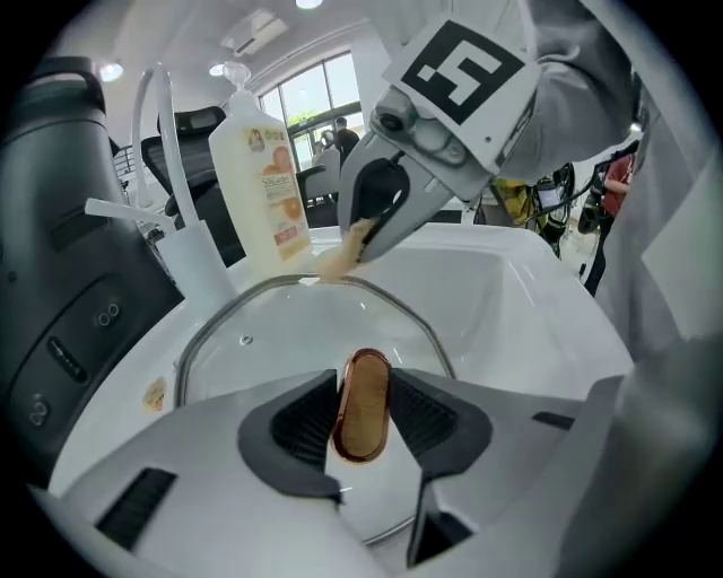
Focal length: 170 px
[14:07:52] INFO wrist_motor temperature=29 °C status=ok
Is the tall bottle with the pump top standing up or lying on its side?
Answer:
The bottle is standing upright.
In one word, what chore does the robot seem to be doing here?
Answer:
Cleaning
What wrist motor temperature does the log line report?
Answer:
The log line reports a wrist motor temperature of 29 °C.
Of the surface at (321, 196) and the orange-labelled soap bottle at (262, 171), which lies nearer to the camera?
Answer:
The orange-labelled soap bottle at (262, 171) is closest.
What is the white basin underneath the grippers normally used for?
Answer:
Washing things
